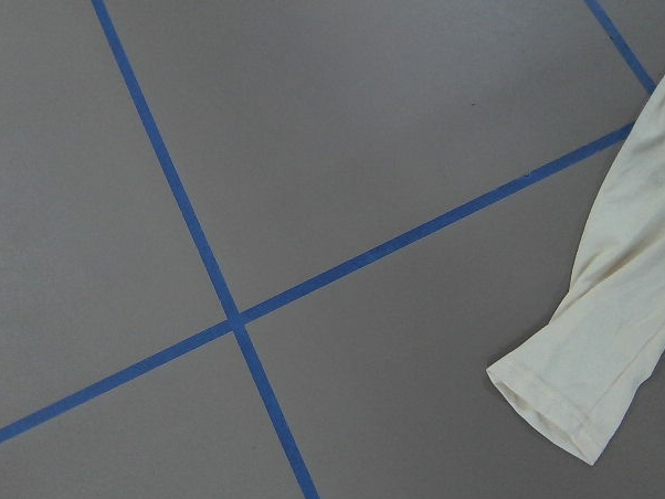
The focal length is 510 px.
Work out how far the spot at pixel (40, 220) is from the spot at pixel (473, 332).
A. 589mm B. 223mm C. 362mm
C.
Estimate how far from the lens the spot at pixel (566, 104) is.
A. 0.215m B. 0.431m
B.
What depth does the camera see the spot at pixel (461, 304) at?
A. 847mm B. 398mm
B.
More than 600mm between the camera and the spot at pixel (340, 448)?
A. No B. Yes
A.
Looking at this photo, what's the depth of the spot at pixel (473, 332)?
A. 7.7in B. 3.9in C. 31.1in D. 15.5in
D.
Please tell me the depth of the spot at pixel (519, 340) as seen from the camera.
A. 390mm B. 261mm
A.
